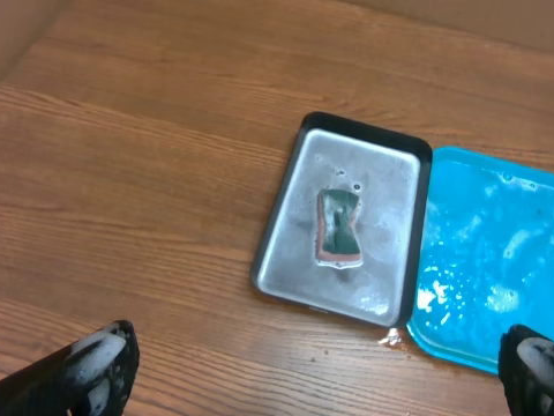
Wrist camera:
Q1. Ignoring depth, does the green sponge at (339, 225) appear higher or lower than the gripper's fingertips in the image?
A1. higher

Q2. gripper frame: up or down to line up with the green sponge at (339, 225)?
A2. down

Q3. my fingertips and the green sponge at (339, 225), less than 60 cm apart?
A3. yep

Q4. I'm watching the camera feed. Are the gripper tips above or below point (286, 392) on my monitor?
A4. above

